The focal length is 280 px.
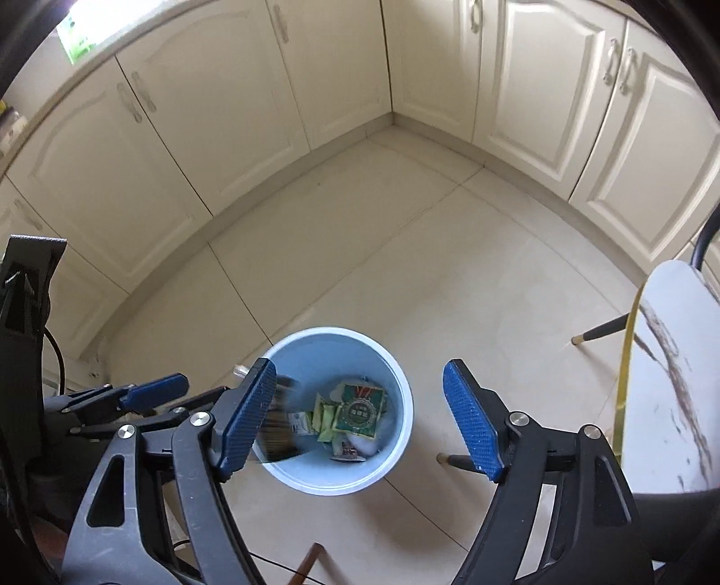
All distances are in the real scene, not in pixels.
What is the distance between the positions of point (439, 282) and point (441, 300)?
2.08 inches

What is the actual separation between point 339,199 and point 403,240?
0.977ft

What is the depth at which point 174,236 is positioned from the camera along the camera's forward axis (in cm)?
83.6

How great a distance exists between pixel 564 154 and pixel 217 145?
43.08 inches

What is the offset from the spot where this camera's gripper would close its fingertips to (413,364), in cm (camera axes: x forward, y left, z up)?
(50.8, -13.5, -14.2)

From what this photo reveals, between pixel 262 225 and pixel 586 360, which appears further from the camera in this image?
pixel 262 225

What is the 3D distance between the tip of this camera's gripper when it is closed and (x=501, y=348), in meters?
0.610

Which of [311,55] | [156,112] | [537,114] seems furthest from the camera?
[311,55]

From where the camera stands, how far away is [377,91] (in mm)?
964

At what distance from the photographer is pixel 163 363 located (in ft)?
2.363

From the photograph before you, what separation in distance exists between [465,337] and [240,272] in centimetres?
69.6

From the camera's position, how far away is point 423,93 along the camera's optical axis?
2.848ft

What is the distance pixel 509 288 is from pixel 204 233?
3.392 feet

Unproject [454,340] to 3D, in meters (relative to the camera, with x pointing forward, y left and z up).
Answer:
(0.646, -0.241, -0.125)

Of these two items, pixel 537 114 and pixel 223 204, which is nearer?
pixel 537 114

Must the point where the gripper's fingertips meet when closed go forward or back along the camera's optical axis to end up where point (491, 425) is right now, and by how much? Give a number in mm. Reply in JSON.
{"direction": "back", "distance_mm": 59}

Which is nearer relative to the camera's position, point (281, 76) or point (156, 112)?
point (156, 112)

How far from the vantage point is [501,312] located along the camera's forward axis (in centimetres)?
65.7

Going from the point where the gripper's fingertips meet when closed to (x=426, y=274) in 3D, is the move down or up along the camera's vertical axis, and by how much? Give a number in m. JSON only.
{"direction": "up", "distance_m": 0.079}

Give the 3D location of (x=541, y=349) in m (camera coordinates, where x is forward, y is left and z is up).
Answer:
(0.584, -0.472, -0.152)

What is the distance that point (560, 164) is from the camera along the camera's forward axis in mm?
640

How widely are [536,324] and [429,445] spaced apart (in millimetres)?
411

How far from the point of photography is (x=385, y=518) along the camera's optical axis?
0.470 metres

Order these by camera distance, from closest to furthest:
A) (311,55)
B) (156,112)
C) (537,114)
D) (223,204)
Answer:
(156,112) < (537,114) < (311,55) < (223,204)

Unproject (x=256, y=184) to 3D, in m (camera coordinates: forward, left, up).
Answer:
(0.952, 0.378, 0.397)

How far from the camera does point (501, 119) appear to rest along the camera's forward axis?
70.1cm

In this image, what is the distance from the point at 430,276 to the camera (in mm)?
739
